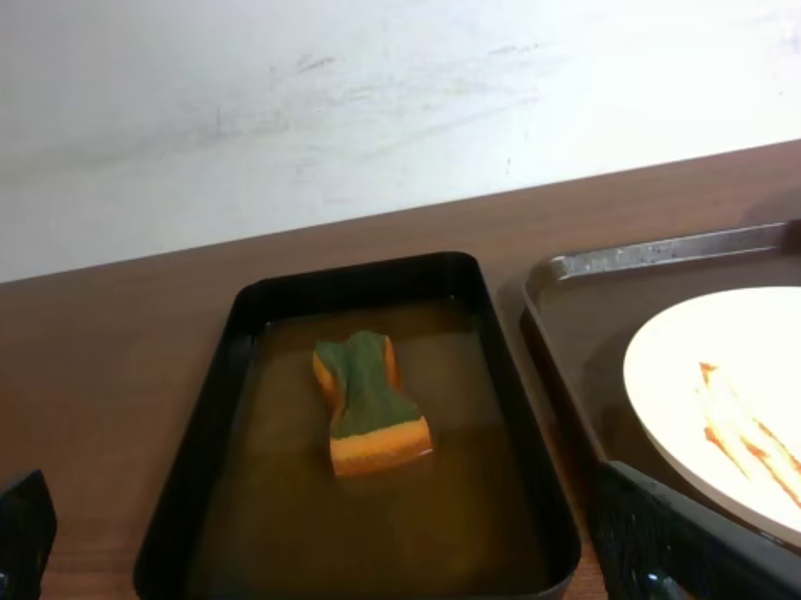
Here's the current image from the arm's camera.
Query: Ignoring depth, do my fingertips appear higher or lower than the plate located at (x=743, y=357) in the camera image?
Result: Lower.
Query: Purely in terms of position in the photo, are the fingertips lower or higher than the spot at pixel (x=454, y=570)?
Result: Higher.
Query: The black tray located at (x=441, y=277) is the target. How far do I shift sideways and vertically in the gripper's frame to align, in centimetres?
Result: right by 9.1, down by 9.6
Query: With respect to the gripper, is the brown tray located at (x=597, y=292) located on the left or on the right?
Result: right
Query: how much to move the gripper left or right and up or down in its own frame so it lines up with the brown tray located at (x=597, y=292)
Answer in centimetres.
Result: right by 20.3, down by 9.8
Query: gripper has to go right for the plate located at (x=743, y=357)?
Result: Yes.
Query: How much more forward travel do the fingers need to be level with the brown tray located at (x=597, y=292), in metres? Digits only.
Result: 0.296
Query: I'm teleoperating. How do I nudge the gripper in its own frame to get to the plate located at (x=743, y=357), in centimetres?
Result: right by 24.8, down by 9.7, forward by 20.2
